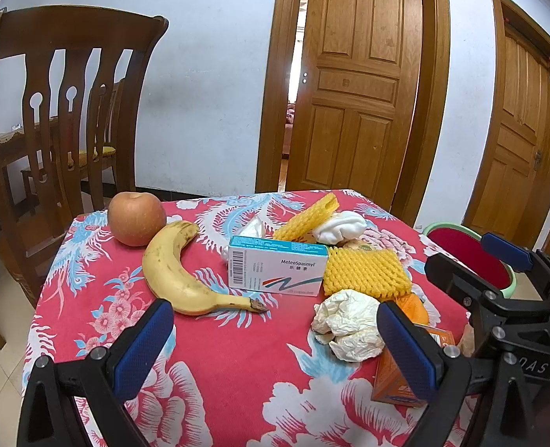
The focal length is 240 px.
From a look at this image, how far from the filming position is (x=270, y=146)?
4.155 feet

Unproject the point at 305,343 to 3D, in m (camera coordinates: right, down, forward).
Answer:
(0.025, 0.097, 0.176)

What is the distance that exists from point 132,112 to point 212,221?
35.5 centimetres

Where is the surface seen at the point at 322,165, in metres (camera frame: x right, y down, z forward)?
(0.328, -0.405, 1.626)

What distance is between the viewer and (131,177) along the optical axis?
1.688 feet

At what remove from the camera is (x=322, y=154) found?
1590 mm

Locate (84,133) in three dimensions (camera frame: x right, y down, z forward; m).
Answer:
(-1.430, -0.691, 1.292)

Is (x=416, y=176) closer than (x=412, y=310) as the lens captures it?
No

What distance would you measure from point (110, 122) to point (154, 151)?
1.289ft

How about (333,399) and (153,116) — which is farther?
(153,116)

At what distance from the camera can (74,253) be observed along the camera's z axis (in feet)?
0.74

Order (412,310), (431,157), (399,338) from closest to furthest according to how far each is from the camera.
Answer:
(399,338), (412,310), (431,157)

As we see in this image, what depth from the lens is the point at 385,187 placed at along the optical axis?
4.784 feet

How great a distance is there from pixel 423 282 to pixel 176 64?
1.55m

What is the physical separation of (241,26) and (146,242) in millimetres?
1310

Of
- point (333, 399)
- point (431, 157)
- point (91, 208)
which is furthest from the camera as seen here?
point (431, 157)

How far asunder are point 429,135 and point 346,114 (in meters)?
0.57

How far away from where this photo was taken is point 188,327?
6.95 inches

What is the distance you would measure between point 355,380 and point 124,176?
1.987 ft

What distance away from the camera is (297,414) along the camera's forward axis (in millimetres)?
121

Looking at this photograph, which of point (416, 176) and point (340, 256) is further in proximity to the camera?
point (416, 176)

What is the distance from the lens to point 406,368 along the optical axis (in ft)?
0.23

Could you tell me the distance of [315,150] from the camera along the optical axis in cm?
160.3
